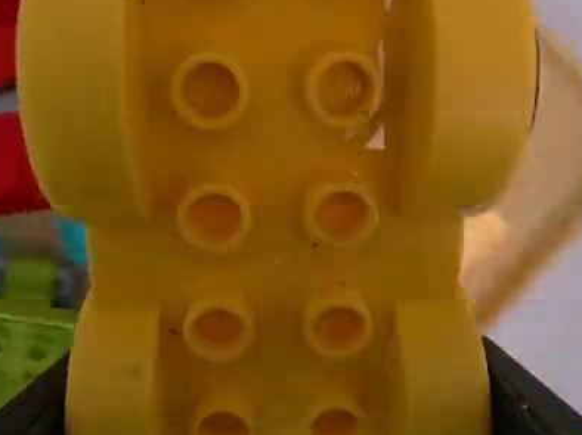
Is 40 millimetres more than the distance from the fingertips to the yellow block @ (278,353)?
yep
